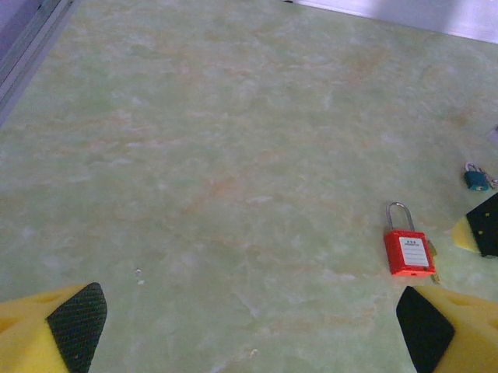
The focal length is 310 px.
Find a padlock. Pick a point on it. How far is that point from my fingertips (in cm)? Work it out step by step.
Where the fingertips would meet: at (252, 281), depth ≈ 9.5 cm
Padlock: at (407, 246), depth ≈ 32.4 cm
Ahead = object depth - fingertip depth = 32.4 - 9.5 = 22.9 cm
Right of the fingertips ≈ 16.8 cm
Down from the fingertips ≈ 3.5 cm
Total distance = √(ahead² + right² + down²) = √(22.9² + 16.8² + 3.5²) = 28.6 cm
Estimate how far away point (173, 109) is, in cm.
39.5
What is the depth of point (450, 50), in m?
0.582
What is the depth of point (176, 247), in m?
0.304
